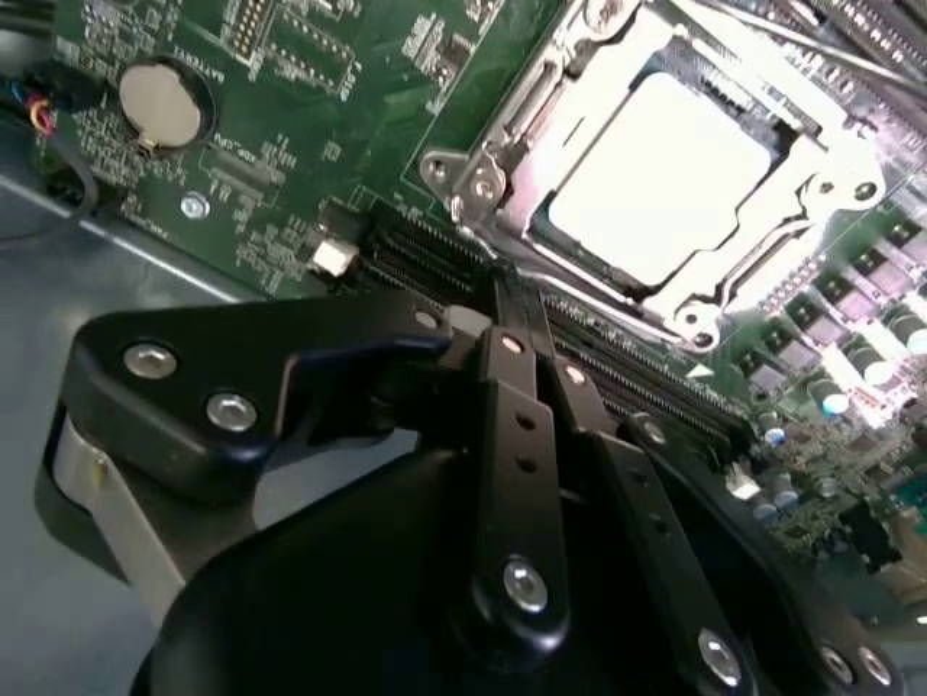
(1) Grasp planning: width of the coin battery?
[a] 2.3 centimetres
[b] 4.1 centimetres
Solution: a
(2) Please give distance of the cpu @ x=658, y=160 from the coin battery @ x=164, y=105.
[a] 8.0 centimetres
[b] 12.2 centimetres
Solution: b
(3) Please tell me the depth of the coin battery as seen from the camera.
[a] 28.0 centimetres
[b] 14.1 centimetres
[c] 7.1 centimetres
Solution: b
